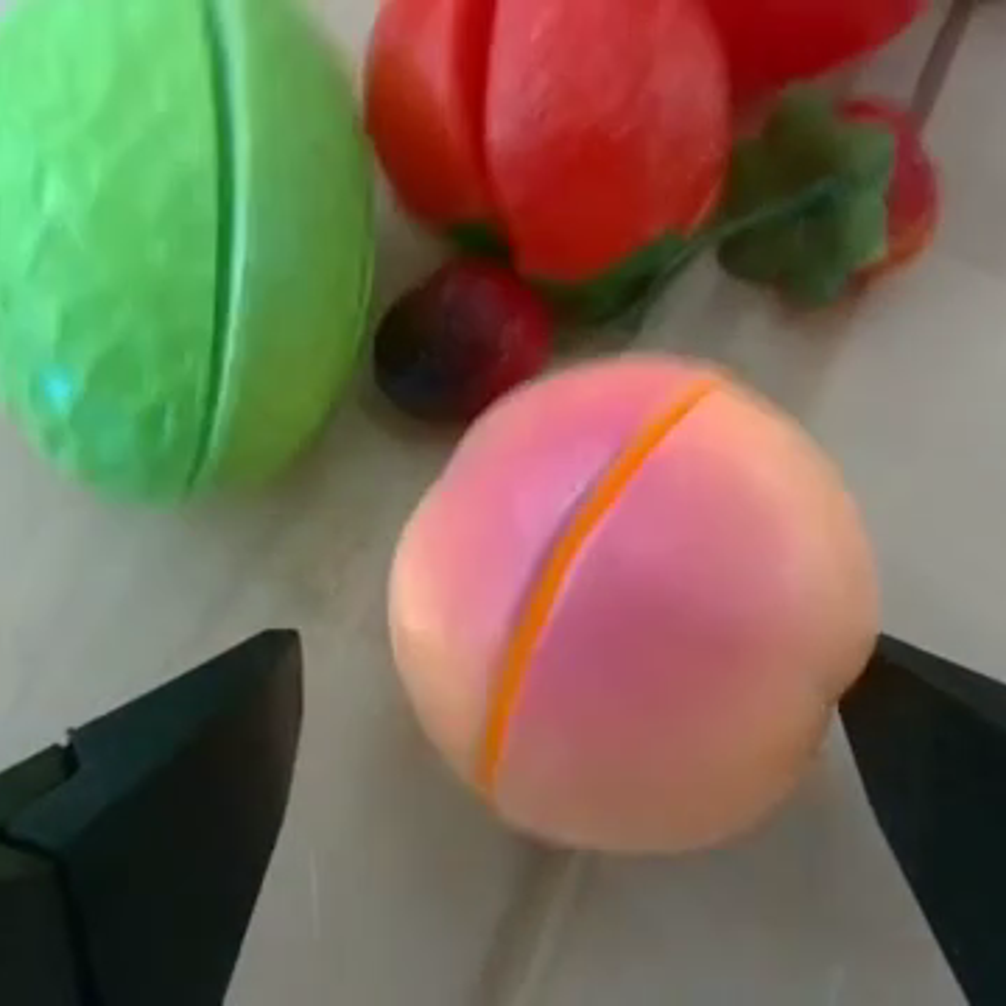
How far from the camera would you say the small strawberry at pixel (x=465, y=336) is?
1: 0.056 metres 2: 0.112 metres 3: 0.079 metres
2
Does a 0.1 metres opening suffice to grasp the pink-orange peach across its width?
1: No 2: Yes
2
